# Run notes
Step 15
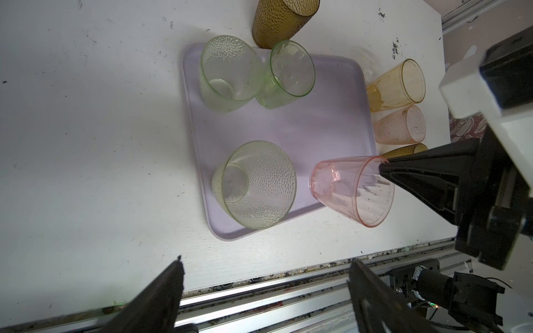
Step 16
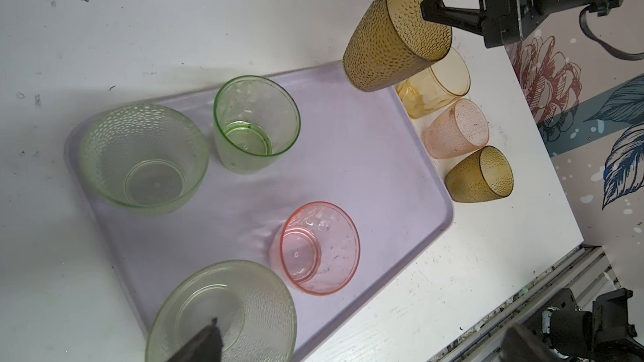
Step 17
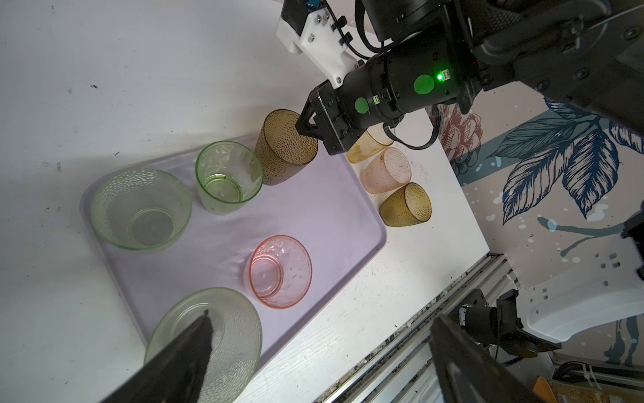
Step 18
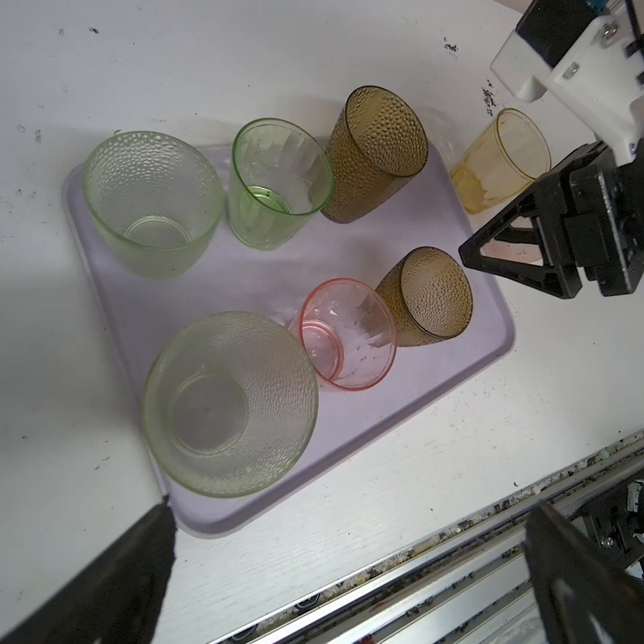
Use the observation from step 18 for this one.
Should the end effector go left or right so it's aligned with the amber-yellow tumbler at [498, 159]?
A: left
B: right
B
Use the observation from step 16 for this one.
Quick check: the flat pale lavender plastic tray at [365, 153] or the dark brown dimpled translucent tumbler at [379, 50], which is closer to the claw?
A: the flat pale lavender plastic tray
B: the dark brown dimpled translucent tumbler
B
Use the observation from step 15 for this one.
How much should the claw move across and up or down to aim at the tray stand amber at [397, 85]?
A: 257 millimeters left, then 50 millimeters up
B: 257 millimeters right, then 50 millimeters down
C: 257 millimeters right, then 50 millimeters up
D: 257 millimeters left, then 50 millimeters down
C
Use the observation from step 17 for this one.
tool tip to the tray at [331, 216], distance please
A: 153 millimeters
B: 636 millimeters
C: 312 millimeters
C
